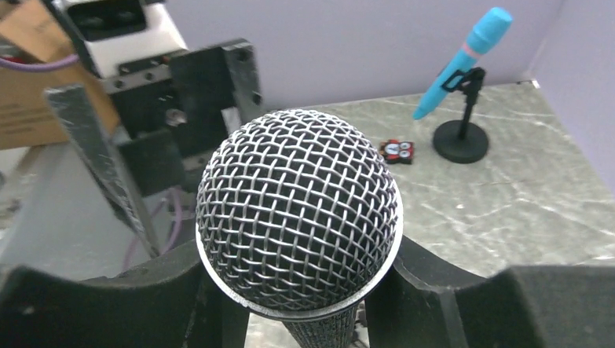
> What's the camera's distance to the spot at pixel (x=237, y=250) (cm)? Leave out the unit.
7.5
> What's the camera's distance to the spot at pixel (x=221, y=79) (cm)? Leave out the unit.
26.3
> What's the camera's distance to the spot at pixel (x=101, y=287) (cm)? Leave out the unit.
4.4
> What's the camera's distance to the spot at pixel (x=239, y=95) (cm)? Leave out the unit.
25.3
> What's the camera's distance to the spot at pixel (x=523, y=128) (cm)? Leave out the unit.
71.6
> What's the camera's distance to the spot at pixel (x=372, y=284) (cm)? Leave out the unit.
8.3
